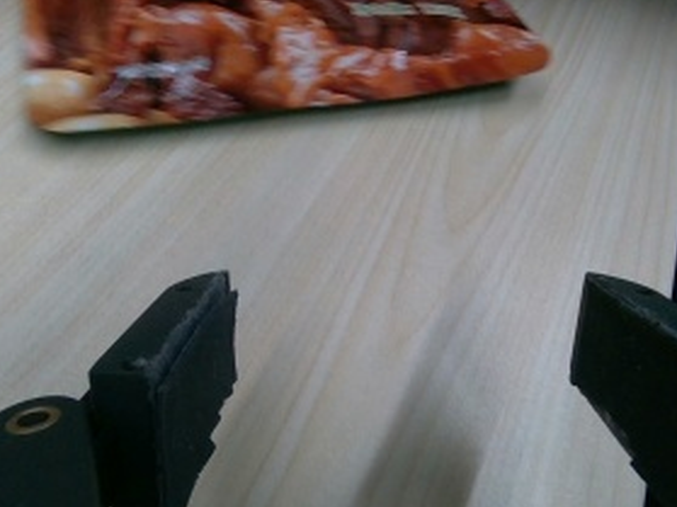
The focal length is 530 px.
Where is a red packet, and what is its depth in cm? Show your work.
Location: (270, 42)
Endpoints: (25, 58), (549, 58)
Size in pixels = 549 − 25 = 524 px
Physical size ≈ 16.3 cm
Depth = focal length × physical size ÷ size in pixels = 530 × 16.3 ÷ 524 = 16.5 cm
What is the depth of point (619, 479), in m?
0.125
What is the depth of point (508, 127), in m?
0.176
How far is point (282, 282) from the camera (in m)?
0.133
